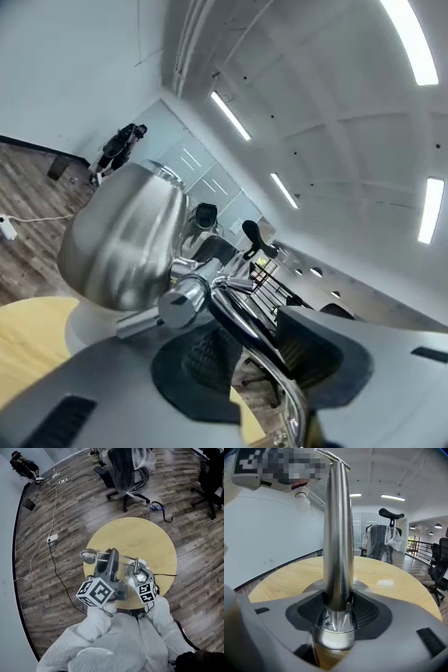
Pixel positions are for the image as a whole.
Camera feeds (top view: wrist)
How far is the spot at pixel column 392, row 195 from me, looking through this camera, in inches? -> 74.0 inches
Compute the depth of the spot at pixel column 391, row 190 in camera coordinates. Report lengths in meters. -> 1.845 meters
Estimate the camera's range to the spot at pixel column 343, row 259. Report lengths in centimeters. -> 284.9 centimeters
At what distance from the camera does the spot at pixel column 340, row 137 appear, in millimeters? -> 2157 millimeters
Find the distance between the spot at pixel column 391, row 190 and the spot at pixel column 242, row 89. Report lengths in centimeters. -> 388.3 centimeters
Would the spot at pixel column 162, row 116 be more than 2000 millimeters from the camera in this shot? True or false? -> True
